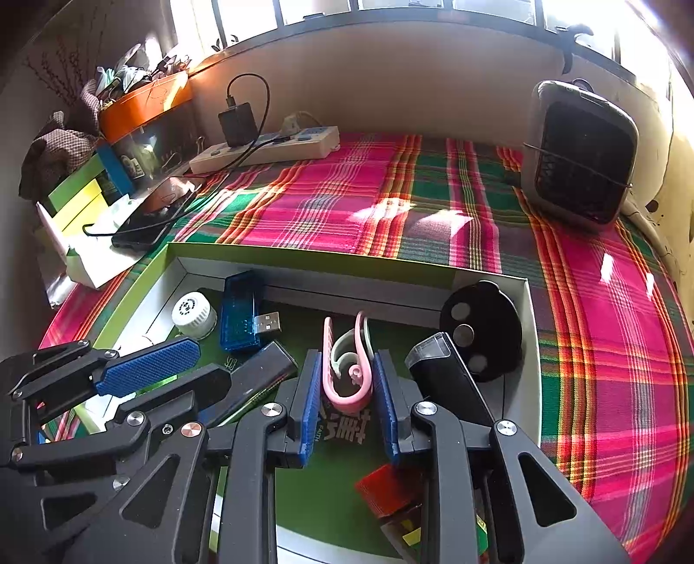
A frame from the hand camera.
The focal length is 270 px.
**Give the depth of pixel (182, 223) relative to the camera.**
In camera coordinates, pixel (182, 223) has a depth of 26.3 centimetres.

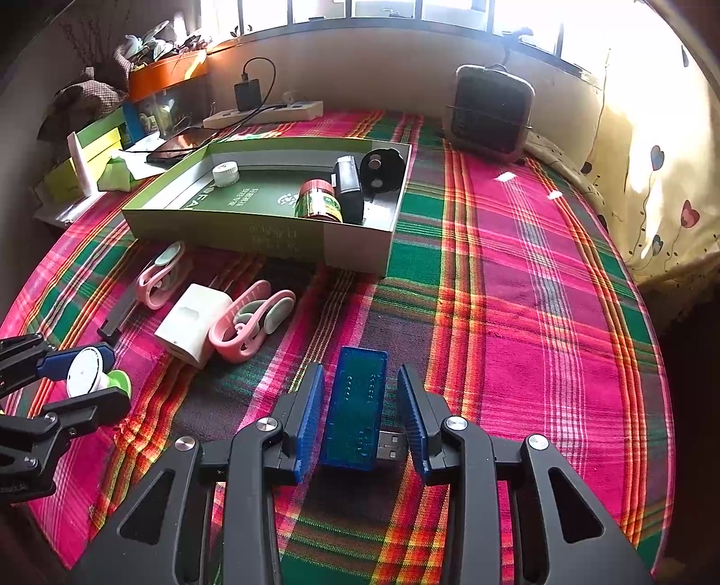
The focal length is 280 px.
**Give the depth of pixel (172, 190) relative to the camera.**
In camera coordinates, pixel (172, 190) has a depth of 23.2 centimetres.

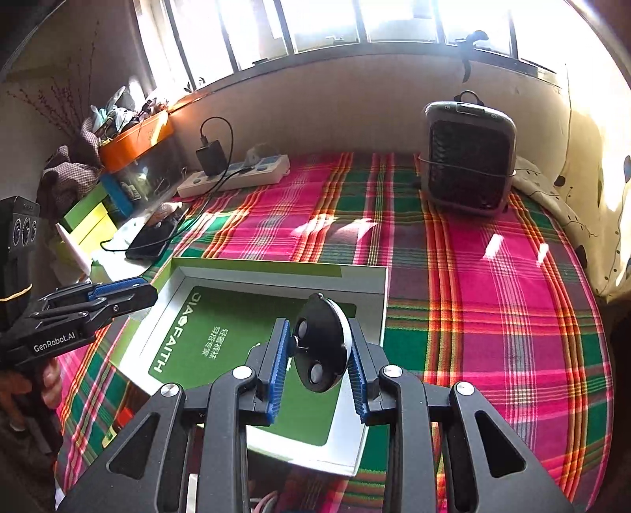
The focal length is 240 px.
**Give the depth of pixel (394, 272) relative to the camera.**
In camera coordinates, pixel (394, 272) has a depth of 22.1 centimetres.

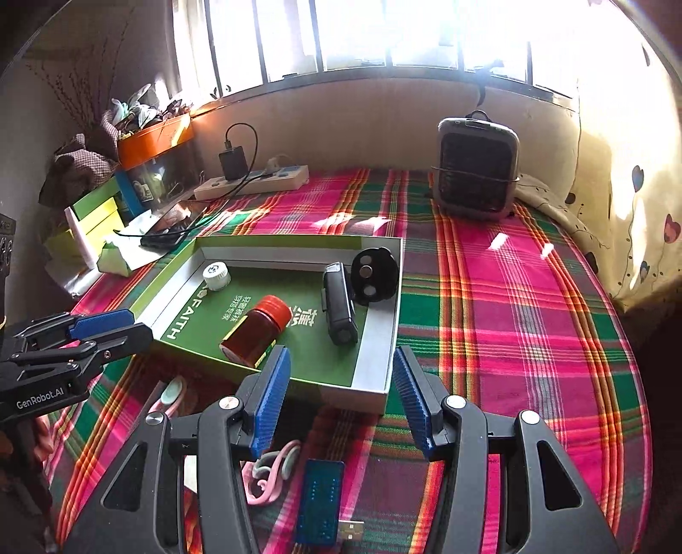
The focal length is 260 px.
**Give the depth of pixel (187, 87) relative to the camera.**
In camera coordinates, pixel (187, 87) has a depth of 48.3 centimetres.

